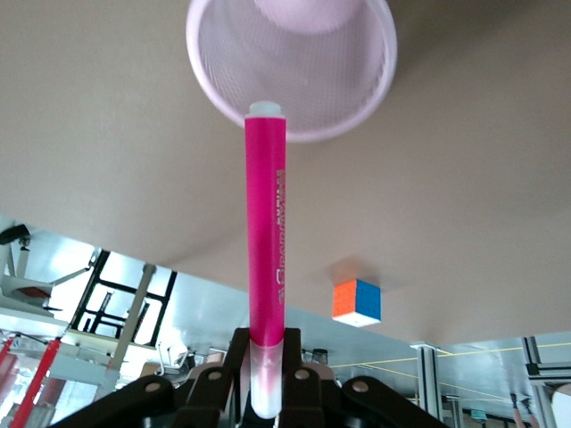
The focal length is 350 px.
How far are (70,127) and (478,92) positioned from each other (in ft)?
1.201

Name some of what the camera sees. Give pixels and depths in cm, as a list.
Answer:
- pink cup (292,67): 20.2 cm
- pink marker (265,241): 12.6 cm

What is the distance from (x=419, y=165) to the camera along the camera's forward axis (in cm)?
33.4

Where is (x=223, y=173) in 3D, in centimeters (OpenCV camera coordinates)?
(-7.1, -4.9, 37.9)

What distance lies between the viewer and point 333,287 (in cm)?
64.9

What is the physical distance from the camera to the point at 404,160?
1.084ft

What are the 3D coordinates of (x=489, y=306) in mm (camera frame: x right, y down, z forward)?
(383, 169, 654)

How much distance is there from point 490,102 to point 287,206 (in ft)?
0.767

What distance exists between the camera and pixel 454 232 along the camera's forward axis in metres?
0.432

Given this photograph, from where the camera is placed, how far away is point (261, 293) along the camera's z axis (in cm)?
13.3

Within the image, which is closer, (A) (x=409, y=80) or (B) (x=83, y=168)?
(A) (x=409, y=80)

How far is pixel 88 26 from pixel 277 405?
0.275 metres

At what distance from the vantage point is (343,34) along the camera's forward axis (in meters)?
0.210

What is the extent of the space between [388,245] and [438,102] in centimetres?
24.9

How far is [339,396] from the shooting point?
112 millimetres

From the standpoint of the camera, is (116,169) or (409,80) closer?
(409,80)

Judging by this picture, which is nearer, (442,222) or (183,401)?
(183,401)

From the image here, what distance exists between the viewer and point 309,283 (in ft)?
2.114
